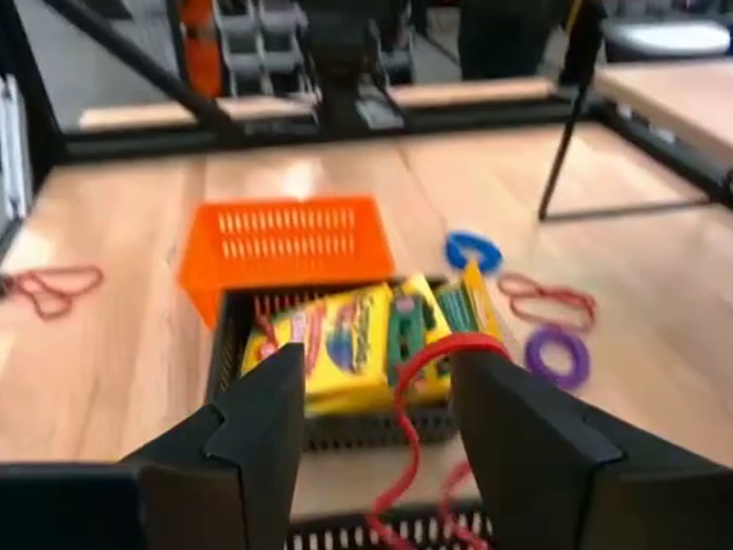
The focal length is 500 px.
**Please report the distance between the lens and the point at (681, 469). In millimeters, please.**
around 58 millimeters

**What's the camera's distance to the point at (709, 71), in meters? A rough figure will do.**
around 0.43 meters

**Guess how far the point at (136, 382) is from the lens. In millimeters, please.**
around 332 millimeters

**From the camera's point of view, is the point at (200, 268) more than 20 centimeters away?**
yes

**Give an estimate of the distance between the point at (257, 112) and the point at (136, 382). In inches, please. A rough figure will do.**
around 18 inches

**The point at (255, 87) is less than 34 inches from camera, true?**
no

